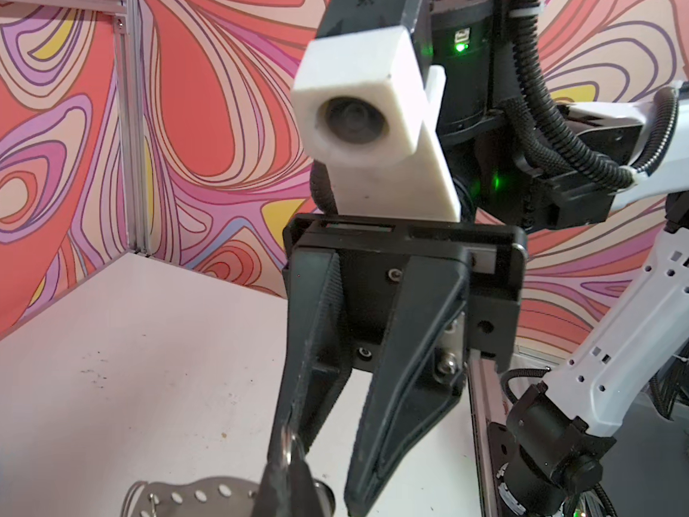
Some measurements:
Is the surface at (449, 330) further back in the scene than the surface at (134, 90)? Yes or no? Answer: No
closer to camera: the surface at (52, 473) or the surface at (190, 179)? Answer: The surface at (52, 473)
quick check: the surface at (225, 70) or the surface at (616, 315) closer to cam? Answer: The surface at (616, 315)
Tell me the distance from the viewpoint to the surface at (42, 307). Answer: 25.2 in
